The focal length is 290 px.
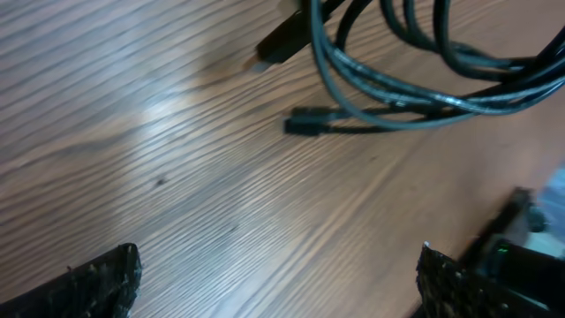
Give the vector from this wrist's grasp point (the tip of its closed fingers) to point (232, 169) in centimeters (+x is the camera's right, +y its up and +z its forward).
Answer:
(-3.9, 2.6, 13.3)

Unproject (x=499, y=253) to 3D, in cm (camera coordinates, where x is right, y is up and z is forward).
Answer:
(29.3, -12.9, 38.6)

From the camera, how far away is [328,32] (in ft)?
0.860

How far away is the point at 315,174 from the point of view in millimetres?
270

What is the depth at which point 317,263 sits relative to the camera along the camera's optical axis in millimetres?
282

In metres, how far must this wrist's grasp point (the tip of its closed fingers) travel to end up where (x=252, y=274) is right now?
0.167

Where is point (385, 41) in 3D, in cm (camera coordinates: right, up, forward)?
(10.6, 12.3, 29.8)

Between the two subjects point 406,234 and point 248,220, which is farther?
point 406,234

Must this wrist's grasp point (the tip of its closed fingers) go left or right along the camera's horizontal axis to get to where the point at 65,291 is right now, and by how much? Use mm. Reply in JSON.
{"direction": "left", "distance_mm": 48}

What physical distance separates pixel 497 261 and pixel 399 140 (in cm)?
23.0

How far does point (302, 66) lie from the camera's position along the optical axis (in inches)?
9.86

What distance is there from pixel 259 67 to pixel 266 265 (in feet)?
0.554

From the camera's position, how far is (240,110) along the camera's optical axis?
22.6 centimetres

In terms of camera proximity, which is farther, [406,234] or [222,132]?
[406,234]

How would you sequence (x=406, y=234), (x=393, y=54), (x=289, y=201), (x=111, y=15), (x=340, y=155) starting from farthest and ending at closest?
(x=406, y=234) > (x=393, y=54) > (x=340, y=155) > (x=289, y=201) > (x=111, y=15)

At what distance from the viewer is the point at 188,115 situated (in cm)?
20.7

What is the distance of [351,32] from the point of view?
27.4 cm

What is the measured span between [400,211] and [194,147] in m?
0.250

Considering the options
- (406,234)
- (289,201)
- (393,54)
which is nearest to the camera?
(289,201)

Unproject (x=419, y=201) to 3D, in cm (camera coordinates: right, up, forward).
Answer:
(16.9, -5.3, 35.5)

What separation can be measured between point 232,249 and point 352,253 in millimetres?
137

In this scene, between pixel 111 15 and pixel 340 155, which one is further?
pixel 340 155

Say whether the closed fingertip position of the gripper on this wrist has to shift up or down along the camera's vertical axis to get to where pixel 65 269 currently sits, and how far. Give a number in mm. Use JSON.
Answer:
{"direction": "down", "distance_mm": 36}

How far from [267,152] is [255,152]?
0.011 meters

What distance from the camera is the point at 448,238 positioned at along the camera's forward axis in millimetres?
396

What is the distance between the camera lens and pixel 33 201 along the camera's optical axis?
0.168 meters

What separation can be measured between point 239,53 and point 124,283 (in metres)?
0.181
